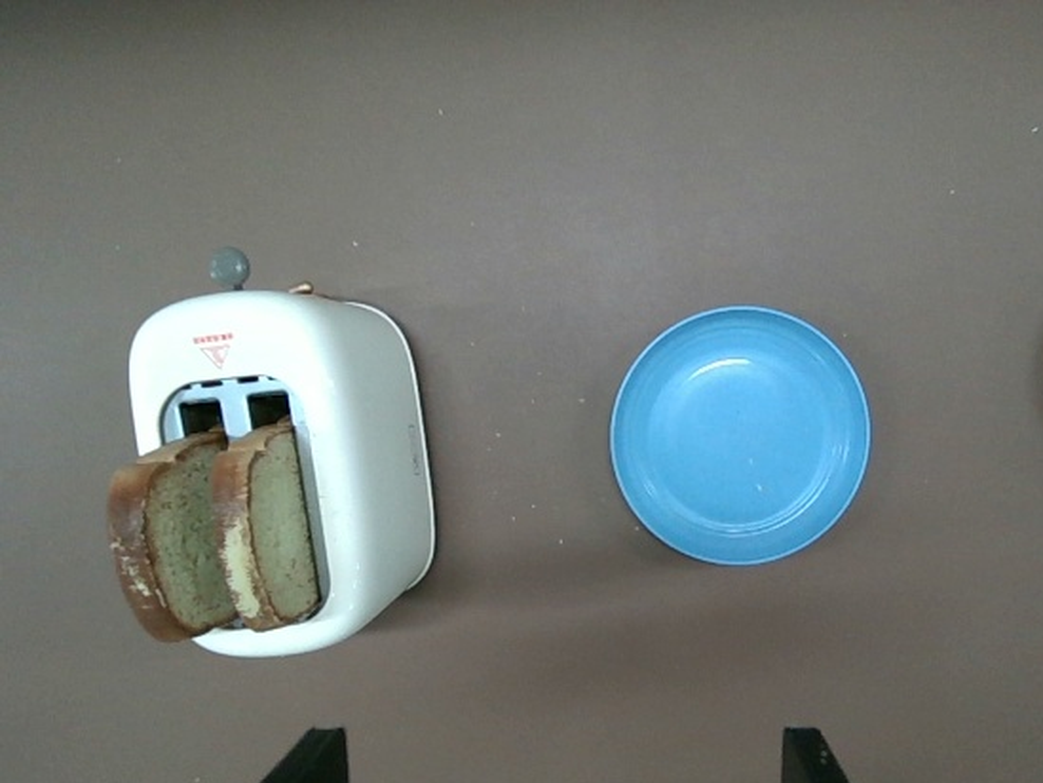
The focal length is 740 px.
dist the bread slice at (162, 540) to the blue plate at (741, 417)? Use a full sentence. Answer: A straight line from the bread slice at (162, 540) to the blue plate at (741, 417) would be 39.6 centimeters long.
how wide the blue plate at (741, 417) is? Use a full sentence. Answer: The width of the blue plate at (741, 417) is 19.8 centimeters.
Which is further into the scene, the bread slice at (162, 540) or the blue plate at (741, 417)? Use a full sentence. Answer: Of the bread slice at (162, 540) and the blue plate at (741, 417), the camera is farther from the blue plate.
